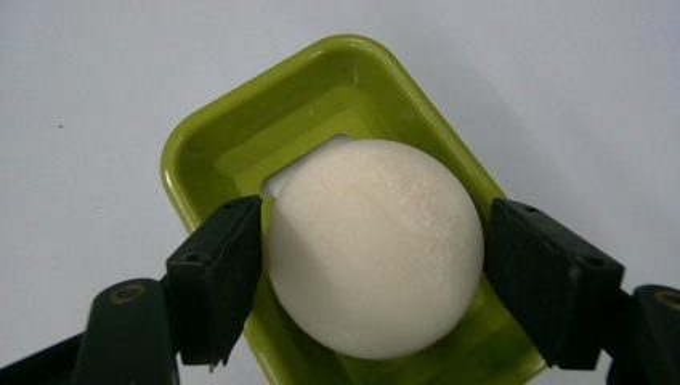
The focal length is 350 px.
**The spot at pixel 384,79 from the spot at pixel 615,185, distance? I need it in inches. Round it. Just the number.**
4

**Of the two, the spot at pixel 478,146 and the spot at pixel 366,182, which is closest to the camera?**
spot at pixel 366,182

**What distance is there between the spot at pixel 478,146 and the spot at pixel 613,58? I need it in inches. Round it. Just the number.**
3

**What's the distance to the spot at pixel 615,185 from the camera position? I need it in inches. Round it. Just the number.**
6

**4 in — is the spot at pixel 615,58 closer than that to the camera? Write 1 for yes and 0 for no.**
0

